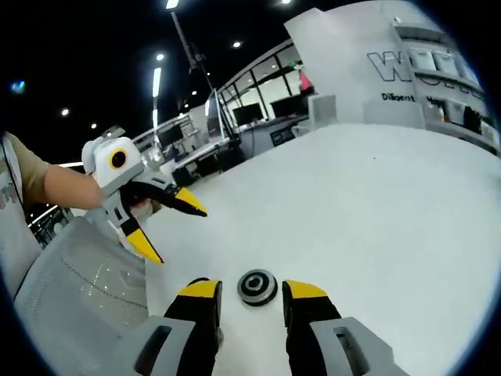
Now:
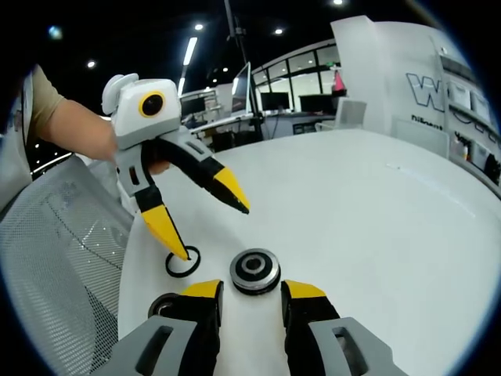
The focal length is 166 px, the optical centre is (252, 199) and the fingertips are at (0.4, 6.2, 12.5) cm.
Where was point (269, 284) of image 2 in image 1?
[269, 295]
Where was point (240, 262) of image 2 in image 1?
[244, 283]
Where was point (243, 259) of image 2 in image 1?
[246, 280]
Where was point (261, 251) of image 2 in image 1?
[259, 271]
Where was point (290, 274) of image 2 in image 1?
[289, 276]
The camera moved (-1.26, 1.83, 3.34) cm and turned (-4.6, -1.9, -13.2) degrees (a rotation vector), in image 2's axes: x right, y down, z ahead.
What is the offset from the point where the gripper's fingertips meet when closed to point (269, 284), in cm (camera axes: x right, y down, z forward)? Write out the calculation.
Match in image 1: (269, 295)
Lens distortion: too large to triangulate
Depth by eye ≈ 11.9 cm
Right of the camera ≈ 1.3 cm
Down from the camera ≈ 6.8 cm
Offset = (right, down, depth) - fingertips = (1.3, 6.8, 11.9) - (0.4, 6.2, 12.5) = (0.9, 0.6, -0.6) cm
Would closing now pinch that exact spot? yes
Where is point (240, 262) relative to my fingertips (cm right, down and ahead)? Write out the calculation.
Match in image 1: (244, 283)
Lens distortion: small
With the camera's turn undone = (244, 283) rotated by (4.6, 1.9, 13.2) degrees = (233, 264)
Shift in x = 233 - 240 = -7 px, too small to triangulate
Depth by eye ≈ 13.6 cm
Right of the camera ≈ -1.0 cm
Down from the camera ≈ 5.5 cm
Offset = (right, down, depth) - fingertips = (-1.0, 5.5, 13.6) - (0.4, 6.2, 12.5) = (-1.4, -0.7, 1.1) cm
Would closing now pinch that exact spot? maybe
